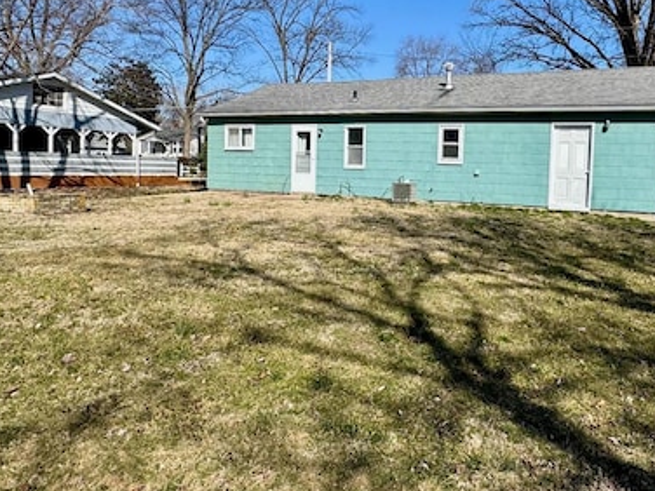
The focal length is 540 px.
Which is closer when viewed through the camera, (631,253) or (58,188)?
(631,253)

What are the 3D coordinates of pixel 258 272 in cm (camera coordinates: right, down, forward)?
(-71, 26, 604)

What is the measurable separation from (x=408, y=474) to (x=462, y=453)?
322 mm

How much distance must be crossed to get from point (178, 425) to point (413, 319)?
212cm

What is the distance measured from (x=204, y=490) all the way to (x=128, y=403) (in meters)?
0.98

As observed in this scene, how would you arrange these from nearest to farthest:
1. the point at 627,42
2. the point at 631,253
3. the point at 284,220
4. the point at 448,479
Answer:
the point at 448,479 → the point at 631,253 → the point at 284,220 → the point at 627,42

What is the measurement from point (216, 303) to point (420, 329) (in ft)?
5.89

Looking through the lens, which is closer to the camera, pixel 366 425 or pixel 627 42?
pixel 366 425

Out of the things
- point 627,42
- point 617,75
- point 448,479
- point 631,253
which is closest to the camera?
point 448,479

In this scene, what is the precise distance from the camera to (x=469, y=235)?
27.2ft

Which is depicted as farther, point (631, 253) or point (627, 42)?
point (627, 42)

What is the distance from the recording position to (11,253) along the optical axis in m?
7.02

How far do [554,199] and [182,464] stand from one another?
11308 millimetres

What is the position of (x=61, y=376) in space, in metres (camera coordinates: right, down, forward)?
(-1.60, 0.78, 3.70)

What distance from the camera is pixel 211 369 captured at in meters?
3.71

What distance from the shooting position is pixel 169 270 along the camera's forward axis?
6097 millimetres

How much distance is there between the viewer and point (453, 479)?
100 inches

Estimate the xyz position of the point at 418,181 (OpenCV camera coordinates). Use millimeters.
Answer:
(2418, -1684, 13993)

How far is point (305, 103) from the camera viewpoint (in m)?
16.1

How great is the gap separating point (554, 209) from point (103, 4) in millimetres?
12016

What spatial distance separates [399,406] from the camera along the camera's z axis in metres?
3.20

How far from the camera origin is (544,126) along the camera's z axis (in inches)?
476

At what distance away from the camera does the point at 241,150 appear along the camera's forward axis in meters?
17.1
